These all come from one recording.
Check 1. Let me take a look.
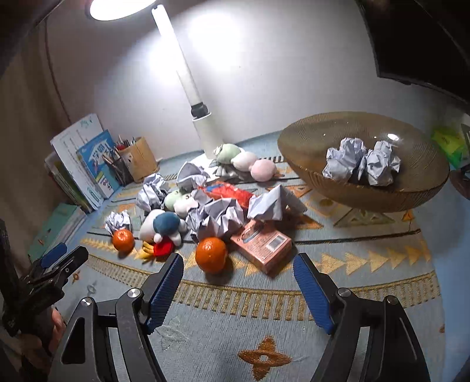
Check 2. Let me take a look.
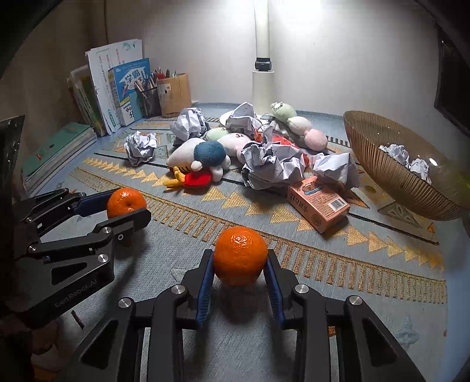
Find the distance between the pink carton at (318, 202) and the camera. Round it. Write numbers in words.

six inches

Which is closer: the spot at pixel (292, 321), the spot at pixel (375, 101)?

the spot at pixel (292, 321)

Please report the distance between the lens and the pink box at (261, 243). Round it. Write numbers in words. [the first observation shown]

seven inches

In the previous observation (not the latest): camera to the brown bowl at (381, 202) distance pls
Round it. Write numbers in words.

five inches

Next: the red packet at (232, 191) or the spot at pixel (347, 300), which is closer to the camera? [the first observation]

the spot at pixel (347, 300)

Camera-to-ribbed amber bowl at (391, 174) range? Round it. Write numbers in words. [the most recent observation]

five inches

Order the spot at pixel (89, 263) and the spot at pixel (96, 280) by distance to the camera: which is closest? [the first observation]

the spot at pixel (96, 280)

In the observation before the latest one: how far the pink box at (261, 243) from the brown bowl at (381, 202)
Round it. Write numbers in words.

five inches

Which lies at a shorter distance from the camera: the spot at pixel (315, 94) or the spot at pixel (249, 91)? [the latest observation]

the spot at pixel (315, 94)

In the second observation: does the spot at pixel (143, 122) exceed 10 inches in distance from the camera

yes

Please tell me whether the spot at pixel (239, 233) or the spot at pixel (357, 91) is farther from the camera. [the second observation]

the spot at pixel (357, 91)

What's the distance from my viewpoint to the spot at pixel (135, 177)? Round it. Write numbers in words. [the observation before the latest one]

nineteen inches

